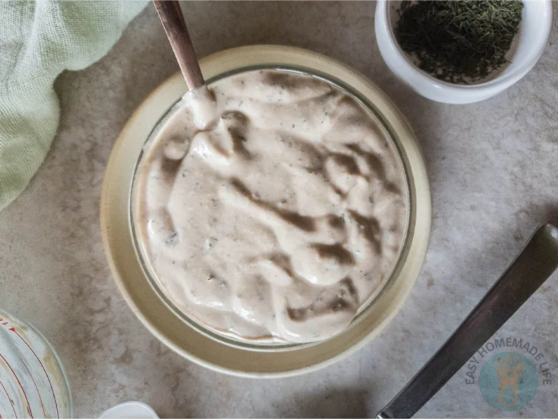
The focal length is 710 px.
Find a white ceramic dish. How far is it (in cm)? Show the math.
Position in the image: (165, 313)
Edge pixels: (118, 285), (419, 151)
Size in the image = √((419 - 118)² + (285 - 151)²) = 329 px
Physical size ≈ 15.2 cm
Depth = focal length × physical size / size in the image = 710 × 15.2 / 329 = 32.8 cm
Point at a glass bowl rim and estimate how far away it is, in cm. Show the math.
Position in the image: (366, 304)
Edge pixels: (165, 304), (383, 117)
Size in the image = √((383 - 165)² + (304 - 117)²) = 287 px
Physical size ≈ 12.3 cm
Depth = focal length × physical size / size in the image = 710 × 12.3 / 287 = 30.4 cm
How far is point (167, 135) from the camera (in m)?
0.293
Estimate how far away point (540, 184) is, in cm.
35.8
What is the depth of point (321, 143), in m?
0.294
